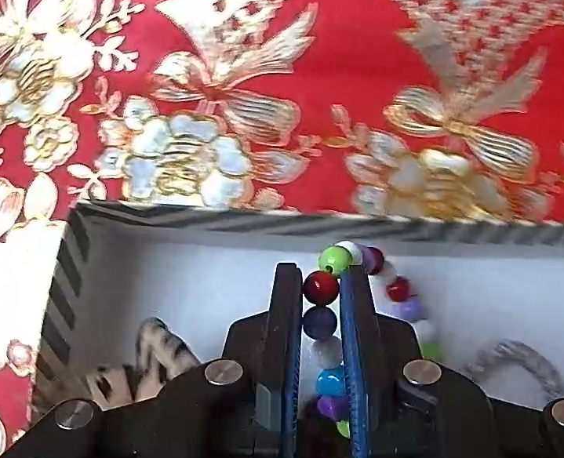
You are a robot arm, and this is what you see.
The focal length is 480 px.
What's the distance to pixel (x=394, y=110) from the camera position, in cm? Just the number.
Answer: 20
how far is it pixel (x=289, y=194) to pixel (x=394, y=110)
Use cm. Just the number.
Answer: 6
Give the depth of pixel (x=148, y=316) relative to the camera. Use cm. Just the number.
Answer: 17
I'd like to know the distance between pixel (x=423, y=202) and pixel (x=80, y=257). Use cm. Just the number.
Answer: 13
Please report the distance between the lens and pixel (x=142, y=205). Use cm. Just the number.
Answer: 15
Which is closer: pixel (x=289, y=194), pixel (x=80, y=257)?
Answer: pixel (x=80, y=257)
